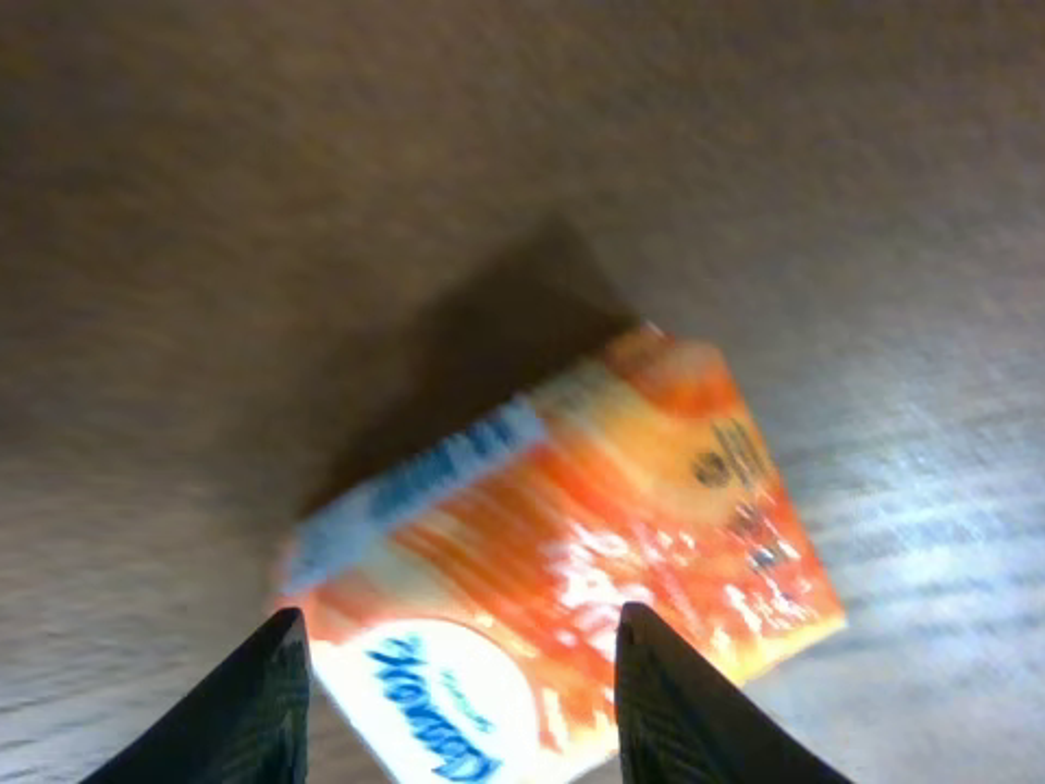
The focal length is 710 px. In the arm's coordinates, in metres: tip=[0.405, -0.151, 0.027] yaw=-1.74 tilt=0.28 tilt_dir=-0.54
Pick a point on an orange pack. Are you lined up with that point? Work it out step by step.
Orange pack: pixel (599, 501)
Where the gripper would land: (455, 615)
Gap right in the picture ~ 0.020 m
Gap up in the picture ~ 0.017 m
Picture right, in the arm's axes = (cos(yaw), sin(yaw)) = (cos(-1.74), sin(-1.74)) = (-0.168, -0.986)
Picture up, in the arm's axes = (-sin(yaw), cos(yaw)) = (0.986, -0.168)
Move = gap right * picture right + gap up * picture up = 0.020 * (-0.168, -0.986) + 0.017 * (0.986, -0.168) = (0.013, -0.023) m
Target = tip + move = (0.405, -0.151) + (0.013, -0.023) = (0.418, -0.174) m
Distance to move = sqrt(0.013**2 + (-0.023)**2) = 0.026 m
Lined up (within 0.02 m)? 0.026 >= 0.02, so no
